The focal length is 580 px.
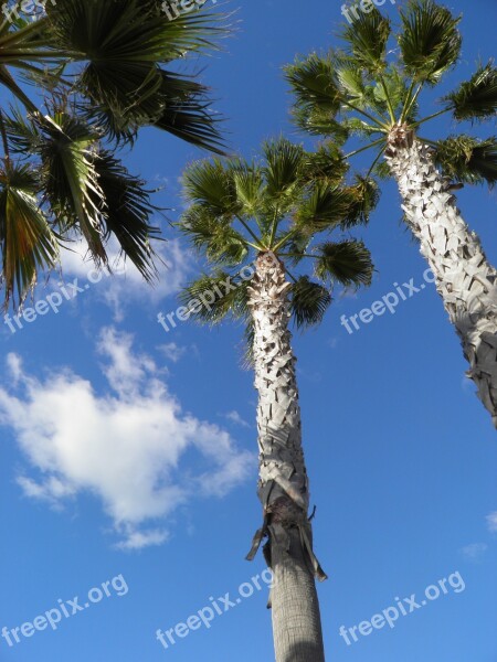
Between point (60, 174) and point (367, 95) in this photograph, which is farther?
point (367, 95)

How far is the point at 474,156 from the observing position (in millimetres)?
7977

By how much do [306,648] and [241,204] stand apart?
5359 millimetres

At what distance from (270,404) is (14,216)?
10.1 feet

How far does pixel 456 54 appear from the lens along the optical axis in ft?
23.1

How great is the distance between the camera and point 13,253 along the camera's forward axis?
17.8 feet

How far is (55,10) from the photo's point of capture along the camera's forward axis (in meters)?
3.91

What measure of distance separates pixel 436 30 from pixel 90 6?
4.42 m

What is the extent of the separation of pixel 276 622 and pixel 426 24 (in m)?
6.35

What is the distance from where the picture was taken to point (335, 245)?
8.84m

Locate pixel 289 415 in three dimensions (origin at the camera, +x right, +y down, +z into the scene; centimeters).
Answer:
(41, 83, 570)

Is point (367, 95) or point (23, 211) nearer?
point (23, 211)

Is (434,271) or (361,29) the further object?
(361,29)

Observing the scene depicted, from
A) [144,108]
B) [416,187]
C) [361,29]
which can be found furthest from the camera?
[361,29]

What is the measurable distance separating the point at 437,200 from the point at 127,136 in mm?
2944

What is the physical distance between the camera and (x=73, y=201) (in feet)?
17.0

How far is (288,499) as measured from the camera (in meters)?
5.09

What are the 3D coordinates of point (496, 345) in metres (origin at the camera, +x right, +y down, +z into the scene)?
(1.84, 0.11, 4.28)

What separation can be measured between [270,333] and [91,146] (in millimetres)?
2716

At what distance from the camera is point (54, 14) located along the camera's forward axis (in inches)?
154

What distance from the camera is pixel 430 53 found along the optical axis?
6.78 meters

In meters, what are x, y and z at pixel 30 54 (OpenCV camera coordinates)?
(-1.64, -2.08, 4.34)

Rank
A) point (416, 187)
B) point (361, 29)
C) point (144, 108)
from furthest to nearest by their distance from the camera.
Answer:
point (361, 29) > point (416, 187) > point (144, 108)
